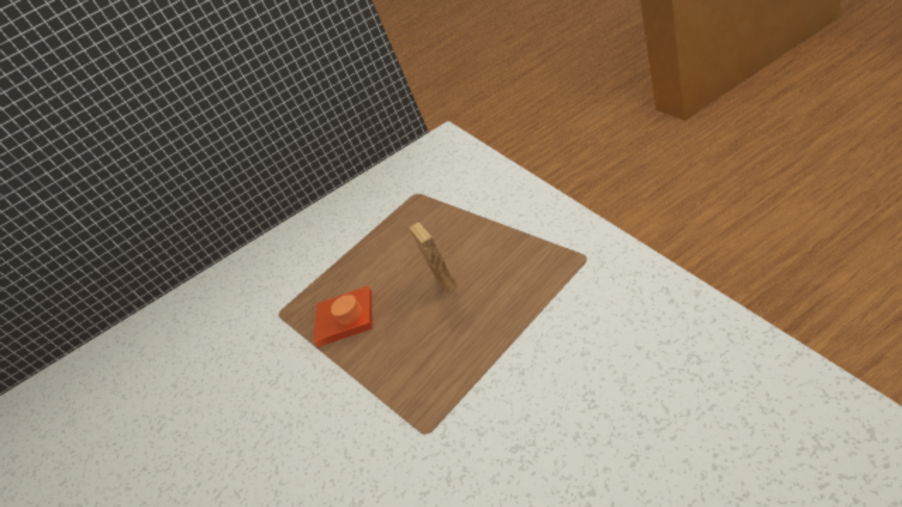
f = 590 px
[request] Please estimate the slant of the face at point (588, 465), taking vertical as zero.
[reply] 90 deg
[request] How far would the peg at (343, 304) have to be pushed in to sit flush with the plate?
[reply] 1.7cm
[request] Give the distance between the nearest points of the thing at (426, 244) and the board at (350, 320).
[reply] 8.3cm
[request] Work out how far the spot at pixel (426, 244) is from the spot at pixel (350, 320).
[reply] 13.5cm
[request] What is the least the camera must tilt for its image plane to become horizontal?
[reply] 51 deg
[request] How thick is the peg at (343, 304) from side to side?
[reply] 3.2cm
